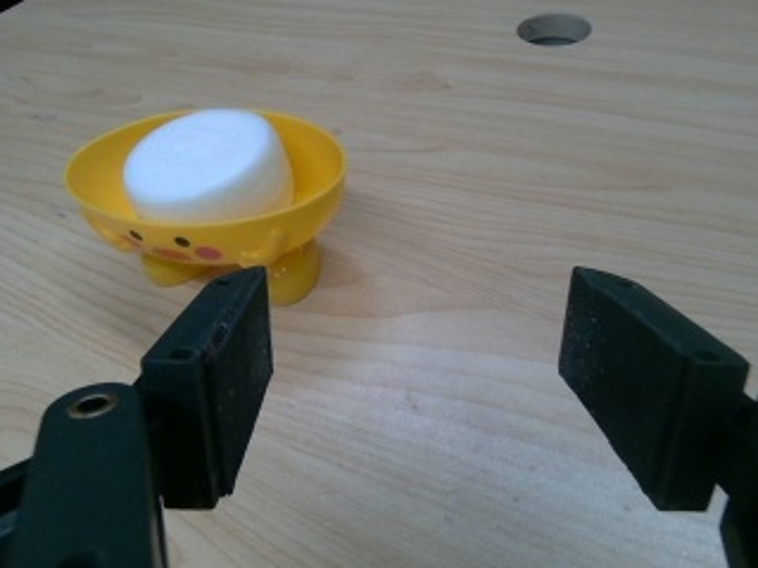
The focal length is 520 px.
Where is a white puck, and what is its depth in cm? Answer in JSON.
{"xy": [210, 160], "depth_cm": 19.8}
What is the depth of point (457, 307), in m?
0.216
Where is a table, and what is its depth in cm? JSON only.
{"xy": [538, 179], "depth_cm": 26.1}
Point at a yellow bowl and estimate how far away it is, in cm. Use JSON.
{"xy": [229, 241], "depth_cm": 18.8}
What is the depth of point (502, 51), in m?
0.346
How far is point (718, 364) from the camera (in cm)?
6.9
